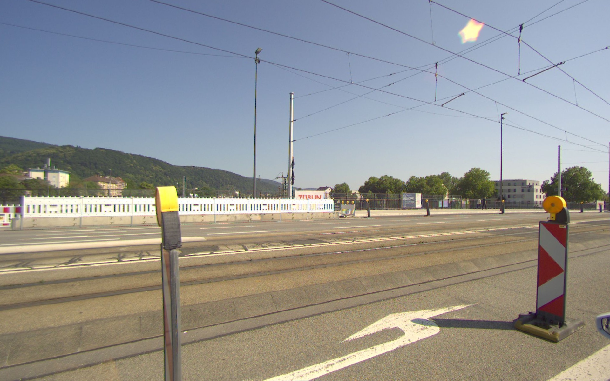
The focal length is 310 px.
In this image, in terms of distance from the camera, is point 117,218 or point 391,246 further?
point 117,218

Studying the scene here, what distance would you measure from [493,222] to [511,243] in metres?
7.12

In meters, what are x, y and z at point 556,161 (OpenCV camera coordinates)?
(38.82, -4.76, 48.77)

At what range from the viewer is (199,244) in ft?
25.6

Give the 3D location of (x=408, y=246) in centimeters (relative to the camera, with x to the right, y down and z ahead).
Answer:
(250, 128, 773)

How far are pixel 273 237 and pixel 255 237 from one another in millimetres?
538

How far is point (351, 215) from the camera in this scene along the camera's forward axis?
2374 cm

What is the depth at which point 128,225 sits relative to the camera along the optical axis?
15230mm

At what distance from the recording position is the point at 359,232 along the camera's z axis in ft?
34.2

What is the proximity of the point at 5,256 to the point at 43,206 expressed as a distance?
1063 centimetres

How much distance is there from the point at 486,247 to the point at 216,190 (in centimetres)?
2296

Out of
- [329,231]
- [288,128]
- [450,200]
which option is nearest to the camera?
[329,231]

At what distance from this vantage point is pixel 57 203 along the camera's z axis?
15.0 m

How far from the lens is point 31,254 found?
6426 millimetres

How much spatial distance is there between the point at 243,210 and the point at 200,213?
2716mm

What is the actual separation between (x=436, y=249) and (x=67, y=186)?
81.4 ft

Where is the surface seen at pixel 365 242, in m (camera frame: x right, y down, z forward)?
(1.54, 1.26, 8.31)

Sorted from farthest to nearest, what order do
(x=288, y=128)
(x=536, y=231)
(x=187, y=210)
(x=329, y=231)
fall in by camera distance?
(x=288, y=128), (x=187, y=210), (x=329, y=231), (x=536, y=231)

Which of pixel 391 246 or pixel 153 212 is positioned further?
pixel 153 212

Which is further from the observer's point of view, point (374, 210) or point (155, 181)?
point (374, 210)

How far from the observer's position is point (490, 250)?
23.7 feet

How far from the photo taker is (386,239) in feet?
29.4

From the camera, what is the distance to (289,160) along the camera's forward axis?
25.4 meters
